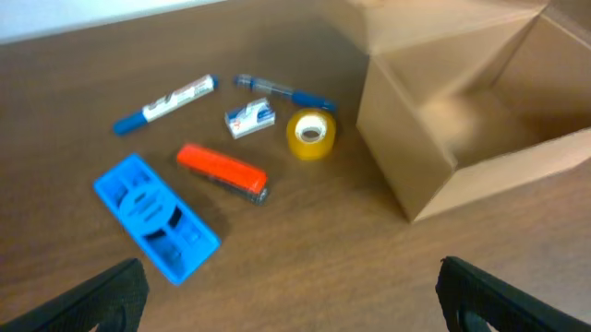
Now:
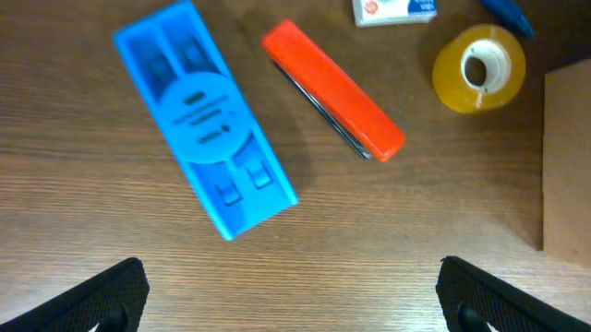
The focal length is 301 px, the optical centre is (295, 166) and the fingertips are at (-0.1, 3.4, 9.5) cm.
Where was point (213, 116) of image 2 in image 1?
[151, 204]
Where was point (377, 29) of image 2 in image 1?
[247, 136]
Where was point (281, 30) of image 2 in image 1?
[184, 149]
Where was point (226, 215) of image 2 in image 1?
[173, 268]
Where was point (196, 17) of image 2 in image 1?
[140, 160]
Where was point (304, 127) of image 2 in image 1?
[217, 200]
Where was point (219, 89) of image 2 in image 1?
[154, 188]
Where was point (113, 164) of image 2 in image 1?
[92, 263]
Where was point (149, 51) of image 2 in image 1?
[114, 186]
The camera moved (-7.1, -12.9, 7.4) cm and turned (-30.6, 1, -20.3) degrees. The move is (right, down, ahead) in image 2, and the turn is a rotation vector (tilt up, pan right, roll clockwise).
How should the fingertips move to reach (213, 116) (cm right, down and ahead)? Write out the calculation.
Same point in image 1: (151, 204)
Lens distortion: small
Corrected for the turn = (151, 204) rotated by (30.6, -1, 20.3) degrees = (151, -26)
Disparity in y = -26 − 116 = -142 px
Pixels from centre = -26 − 166 = -192 px
Depth = (focal length × move down − pixels from centre × move ahead) ÷ disparity = (301 × (-12.9) − (-192) × 7.4) ÷ (-142) = (-3882.9 − (-1420.8)) ÷ (-142) = -2462.1 ÷ (-142) = 17.3 cm
Right of the camera = (x − centre x) × depth ÷ focal length = (213 − 295) × 17.3 ÷ 301 = -4.7 cm
Down from the camera = (y − centre y) × depth ÷ focal length = (116 − 166) × 17.3 ÷ 301 = -2.9 cm
From the fingertips = (right, down, depth) − fingertips = (-4.7, -2.9, 17.3) − (-0.1, 3.4, 9.5) = (-4.6, -6.3, 7.8) cm
If I closed now, would that point be between the fingertips? no
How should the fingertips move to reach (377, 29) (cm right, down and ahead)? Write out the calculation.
Same point in image 1: (247, 136)
Lens distortion: small
Corrected for the turn = (247, 136) rotated by (30.6, -1, 20.3) degrees = (279, -74)
Disparity in y = -74 − 29 = -103 px
Pixels from centre = -74 − 166 = -240 px
Depth = (focal length × move down − pixels from centre × move ahead) ÷ disparity = (301 × (-12.9) − (-240) × 7.4) ÷ (-103) = (-3882.9 − (-1776)) ÷ (-103) = -2106.9 ÷ (-103) = 20.5 cm
Right of the camera = (x − centre x) × depth ÷ focal length = (377 − 295) × 20.5 ÷ 301 = 5.6 cm
Down from the camera = (y − centre y) × depth ÷ focal length = (29 − 166) × 20.5 ÷ 301 = -9.3 cm
From the fingertips = (right, down, depth) − fingertips = (5.6, -9.3, 20.5) − (-0.1, 3.4, 9.5) = (5.7, -12.7, 11.0) cm
If I closed now, would that point be between the fingertips? no
